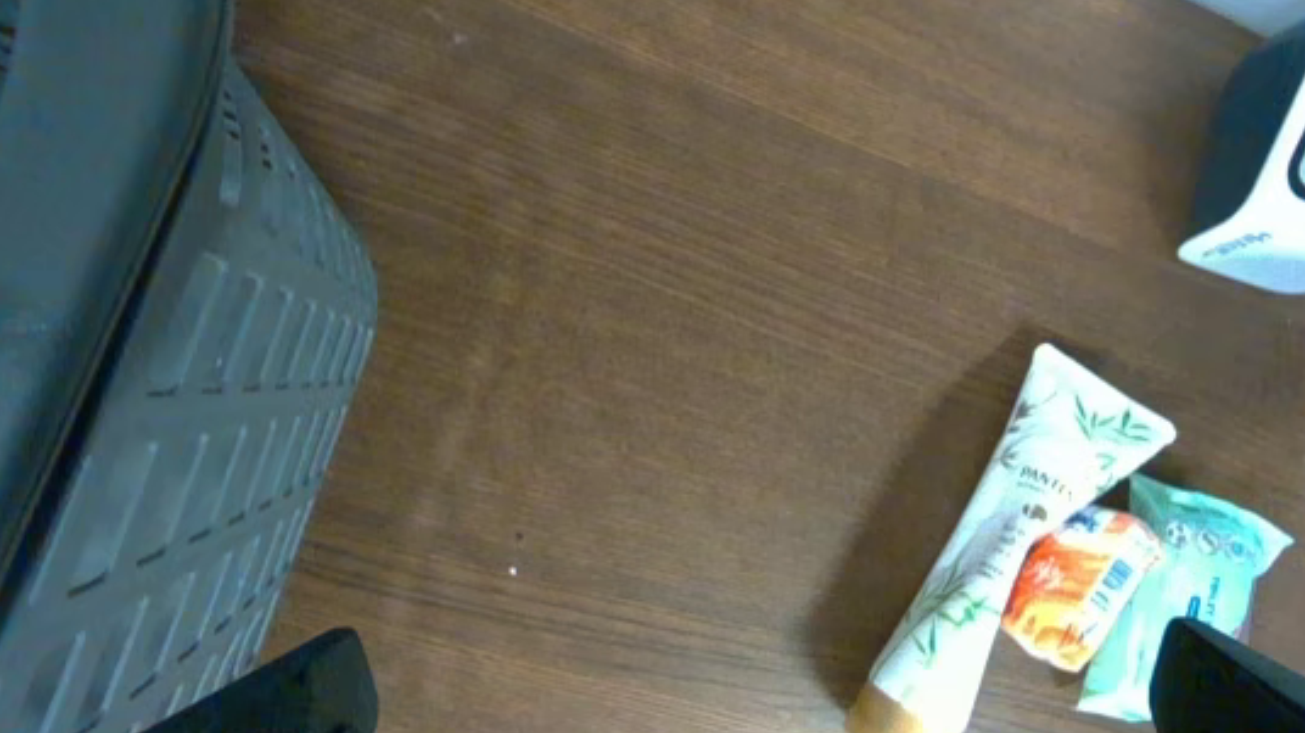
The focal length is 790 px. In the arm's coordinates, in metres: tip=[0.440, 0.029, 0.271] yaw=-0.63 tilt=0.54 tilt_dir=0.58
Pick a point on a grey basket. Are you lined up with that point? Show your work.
Grey basket: at (142, 597)
Where the gripper would land: (642, 487)
Error right in the image ≈ -0.114 m
Error up in the image ≈ -0.009 m
Image right, in the arm's axes = (cos(yaw), sin(yaw)) = (cos(-0.63), sin(-0.63)) = (0.808, -0.589)
Image up, in the arm's axes = (-sin(yaw), cos(yaw)) = (0.589, 0.808)
Move = error right * image right + error up * image up = -0.114 * (0.808, -0.589) + (-0.009) * (0.589, 0.808) = (-0.097, 0.060) m
Goal = tip + move = (0.440, 0.029) + (-0.097, 0.060) = (0.343, 0.089) m
Distance to move = sqrt((-0.097)^2 + 0.060^2) = 0.114 m
Lined up (within 0.02 m)? 0.114 >= 0.02, so no
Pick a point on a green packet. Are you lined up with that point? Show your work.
Green packet: at (1223, 544)
Where the gripper would land: (642, 487)
Error right in the image ≈ 0.276 m
Error up in the image ≈ -0.026 m
Image right, in the arm's axes = (cos(yaw), sin(yaw)) = (cos(-0.63), sin(-0.63)) = (0.808, -0.589)
Image up, in the arm's axes = (-sin(yaw), cos(yaw)) = (0.589, 0.808)
Move = error right * image right + error up * image up = 0.276 * (0.808, -0.589) + (-0.026) * (0.589, 0.808) = (0.208, -0.184) m
Goal = tip + move = (0.440, 0.029) + (0.208, -0.184) = (0.648, -0.155) m
Distance to move = sqrt(0.208^2 + (-0.184)^2) = 0.278 m
Lined up (within 0.02 m)? 0.278 >= 0.02, so no
